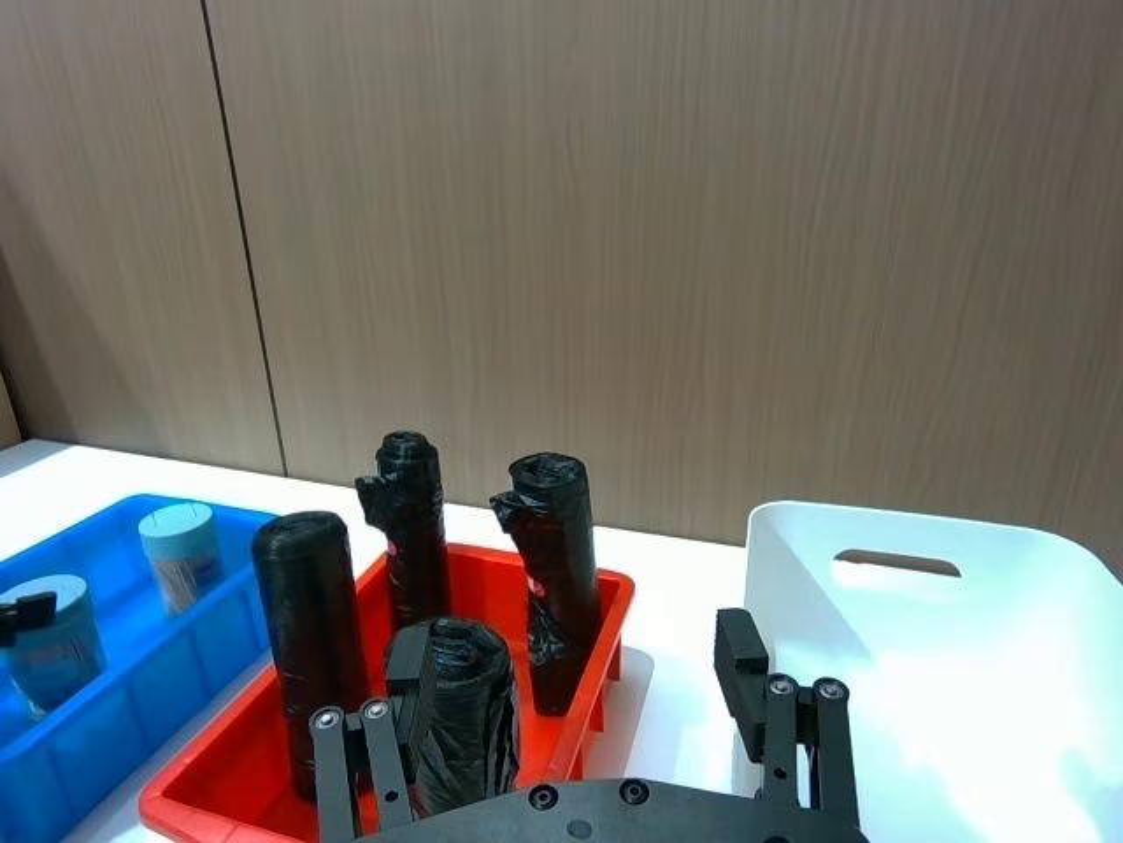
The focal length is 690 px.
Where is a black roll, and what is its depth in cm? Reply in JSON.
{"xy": [302, 552], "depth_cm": 32.3}
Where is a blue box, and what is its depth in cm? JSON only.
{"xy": [169, 666], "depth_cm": 40.8}
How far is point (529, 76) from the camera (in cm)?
54.1
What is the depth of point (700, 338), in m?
0.573
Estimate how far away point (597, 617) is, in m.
0.431
